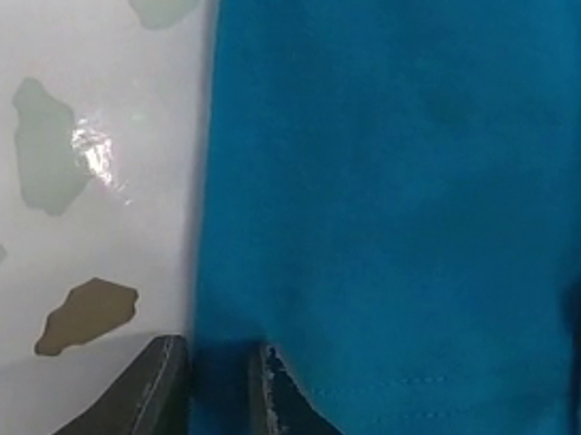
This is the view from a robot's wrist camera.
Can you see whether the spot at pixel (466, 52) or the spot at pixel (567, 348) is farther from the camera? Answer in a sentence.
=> Looking at the spot at pixel (466, 52) and the spot at pixel (567, 348), the one further back is the spot at pixel (567, 348).
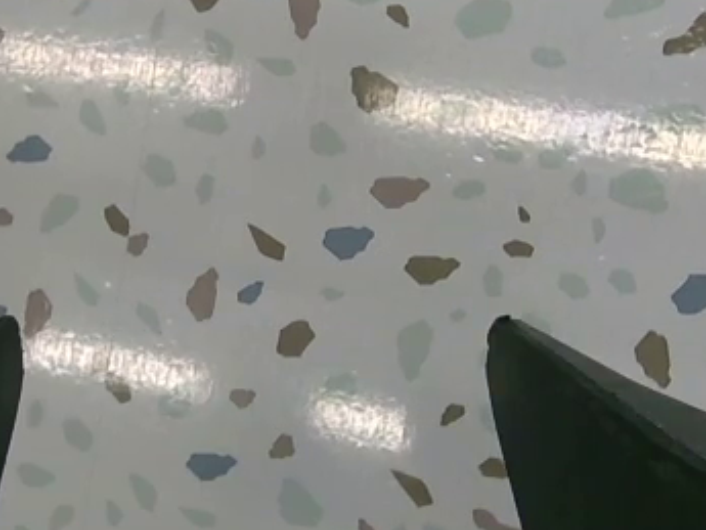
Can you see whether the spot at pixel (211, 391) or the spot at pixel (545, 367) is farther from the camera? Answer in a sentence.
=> Looking at the spot at pixel (211, 391) and the spot at pixel (545, 367), the one further back is the spot at pixel (211, 391).
